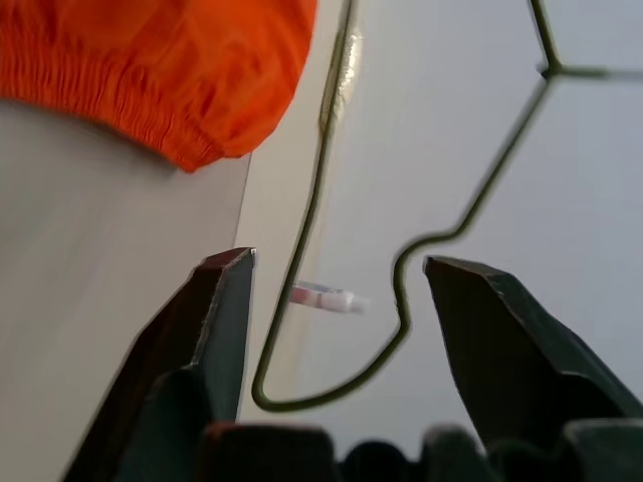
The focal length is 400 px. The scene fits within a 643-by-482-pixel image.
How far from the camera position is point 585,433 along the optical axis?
2.24 inches

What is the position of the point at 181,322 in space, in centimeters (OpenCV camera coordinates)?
(-2.3, 1.4, 6.6)

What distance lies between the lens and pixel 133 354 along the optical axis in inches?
2.51

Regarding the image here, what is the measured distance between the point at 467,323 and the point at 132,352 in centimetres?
6.4

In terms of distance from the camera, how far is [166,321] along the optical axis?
0.067 meters

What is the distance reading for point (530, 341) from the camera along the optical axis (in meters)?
0.064

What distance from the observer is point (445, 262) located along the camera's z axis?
9.6cm

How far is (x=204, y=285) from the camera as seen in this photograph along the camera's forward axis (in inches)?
2.92

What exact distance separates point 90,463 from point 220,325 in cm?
2.6

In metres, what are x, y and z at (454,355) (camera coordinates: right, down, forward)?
(0.031, 0.026, 0.090)

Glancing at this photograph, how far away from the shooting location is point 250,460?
0.050m

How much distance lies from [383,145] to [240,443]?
1.988 feet

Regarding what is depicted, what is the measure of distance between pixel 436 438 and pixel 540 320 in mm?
27

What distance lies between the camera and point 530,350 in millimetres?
64

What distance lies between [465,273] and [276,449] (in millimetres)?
54

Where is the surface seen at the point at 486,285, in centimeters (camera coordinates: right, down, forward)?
(3.3, 0.9, 7.6)

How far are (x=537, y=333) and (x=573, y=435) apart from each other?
15 mm

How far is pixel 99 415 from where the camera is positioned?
6.0 centimetres
